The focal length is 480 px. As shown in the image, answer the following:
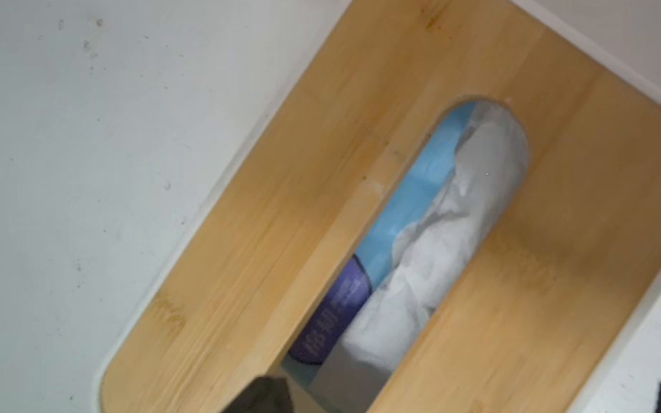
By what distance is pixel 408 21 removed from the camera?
0.136 meters

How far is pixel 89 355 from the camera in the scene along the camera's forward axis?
1.117 feet

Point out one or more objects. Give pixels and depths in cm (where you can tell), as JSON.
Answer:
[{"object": "tissue paper", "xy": [441, 239]}, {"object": "tissue box", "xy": [591, 186], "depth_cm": 11.9}]

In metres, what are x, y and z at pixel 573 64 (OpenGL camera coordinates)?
(0.067, 0.036, -0.118)

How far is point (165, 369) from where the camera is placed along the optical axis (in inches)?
6.82

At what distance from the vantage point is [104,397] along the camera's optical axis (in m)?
0.180

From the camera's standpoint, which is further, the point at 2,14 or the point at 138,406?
the point at 2,14

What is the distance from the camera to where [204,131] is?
0.942ft

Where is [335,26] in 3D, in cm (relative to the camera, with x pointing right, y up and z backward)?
(0.2, 5.1, -14.6)

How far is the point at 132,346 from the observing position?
0.177 meters

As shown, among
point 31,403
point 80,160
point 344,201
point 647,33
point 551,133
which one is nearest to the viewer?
point 551,133

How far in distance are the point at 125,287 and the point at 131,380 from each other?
0.155 metres

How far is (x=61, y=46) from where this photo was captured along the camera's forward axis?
1.068ft

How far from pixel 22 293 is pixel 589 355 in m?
0.339

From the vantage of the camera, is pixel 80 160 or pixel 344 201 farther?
pixel 80 160

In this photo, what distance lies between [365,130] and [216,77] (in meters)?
0.158

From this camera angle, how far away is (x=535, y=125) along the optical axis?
124 millimetres

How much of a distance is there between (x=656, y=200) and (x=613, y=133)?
20mm
